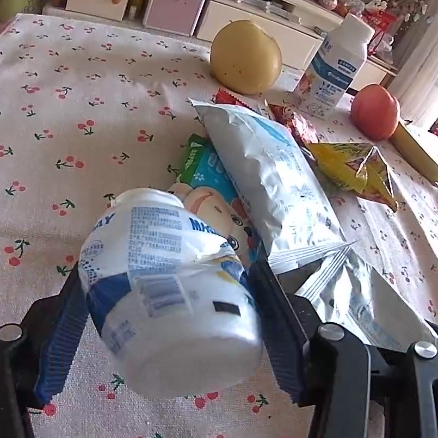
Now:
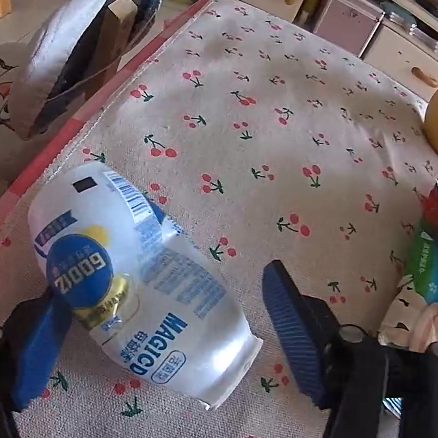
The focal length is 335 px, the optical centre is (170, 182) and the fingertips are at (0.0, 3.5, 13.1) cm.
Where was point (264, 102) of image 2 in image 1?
[48, 87]
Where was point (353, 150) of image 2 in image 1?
[129, 102]
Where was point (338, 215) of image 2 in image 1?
[111, 149]
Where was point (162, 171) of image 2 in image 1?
out of view
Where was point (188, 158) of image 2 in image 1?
out of view
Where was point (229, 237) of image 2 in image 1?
[19, 180]
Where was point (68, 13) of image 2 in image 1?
out of view
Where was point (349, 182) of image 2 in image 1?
[123, 125]
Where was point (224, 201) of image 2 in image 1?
[14, 159]
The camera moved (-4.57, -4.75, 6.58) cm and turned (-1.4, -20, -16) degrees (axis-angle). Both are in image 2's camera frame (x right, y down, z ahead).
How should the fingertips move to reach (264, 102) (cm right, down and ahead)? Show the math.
In image 1: (48, 87)
Lens distortion: too large to triangulate
Depth ≈ 21.5 cm
Right of the camera ≈ 6.3 cm
Down from the camera ≈ -5.5 cm
From the fingertips = (right, down, depth) - fingertips = (6.3, -5.5, 21.5) - (0.0, 3.5, 13.1) = (6.3, -9.0, 8.4) cm
If I closed now, would that point be between the fingertips? no
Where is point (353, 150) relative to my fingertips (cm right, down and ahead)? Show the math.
In image 1: (129, 102)
Lens distortion: too large to triangulate
Depth ≈ 21.1 cm
Right of the camera ≈ 13.0 cm
Down from the camera ≈ -2.3 cm
From the fingertips = (right, down, depth) - fingertips = (13.0, -2.3, 21.1) - (0.0, 3.5, 13.1) = (13.0, -5.8, 8.0) cm
If I closed now, would that point be between the fingertips? no
